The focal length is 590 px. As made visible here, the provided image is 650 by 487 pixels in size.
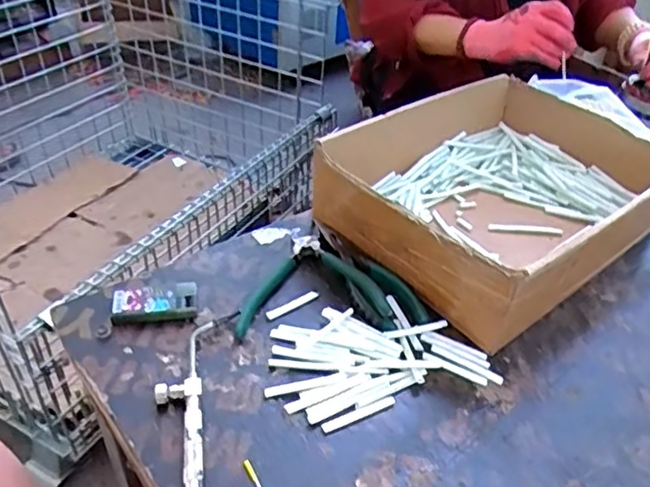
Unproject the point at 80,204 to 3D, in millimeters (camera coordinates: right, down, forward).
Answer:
(-563, -90, 1397)

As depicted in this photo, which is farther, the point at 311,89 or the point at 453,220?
the point at 311,89

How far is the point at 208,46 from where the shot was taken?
1426 mm

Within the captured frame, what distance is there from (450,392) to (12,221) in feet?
3.89

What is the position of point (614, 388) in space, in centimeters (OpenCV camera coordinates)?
(23.4, 11.7, 46.6)

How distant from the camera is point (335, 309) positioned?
19.83 inches

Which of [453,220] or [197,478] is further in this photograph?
[453,220]

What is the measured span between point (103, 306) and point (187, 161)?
108.6 centimetres

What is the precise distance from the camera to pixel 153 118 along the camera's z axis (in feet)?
5.03

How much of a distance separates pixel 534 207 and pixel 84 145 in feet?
4.19

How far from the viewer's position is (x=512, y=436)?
424mm

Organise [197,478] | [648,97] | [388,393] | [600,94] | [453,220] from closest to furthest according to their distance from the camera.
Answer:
[197,478] < [388,393] < [453,220] < [600,94] < [648,97]

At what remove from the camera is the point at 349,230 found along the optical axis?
563 mm

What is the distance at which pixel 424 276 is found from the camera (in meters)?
0.50

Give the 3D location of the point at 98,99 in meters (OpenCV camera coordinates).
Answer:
(-0.587, -0.373, 1.583)

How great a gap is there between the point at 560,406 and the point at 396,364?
5.18 inches

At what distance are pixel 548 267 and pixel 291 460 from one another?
235 millimetres

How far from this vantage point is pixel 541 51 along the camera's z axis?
0.81m

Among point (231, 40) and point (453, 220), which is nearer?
point (453, 220)

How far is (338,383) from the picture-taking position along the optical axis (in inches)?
17.51

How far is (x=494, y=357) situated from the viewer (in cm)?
47.8

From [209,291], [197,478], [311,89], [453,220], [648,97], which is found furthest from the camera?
[311,89]

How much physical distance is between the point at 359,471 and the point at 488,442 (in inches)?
3.87
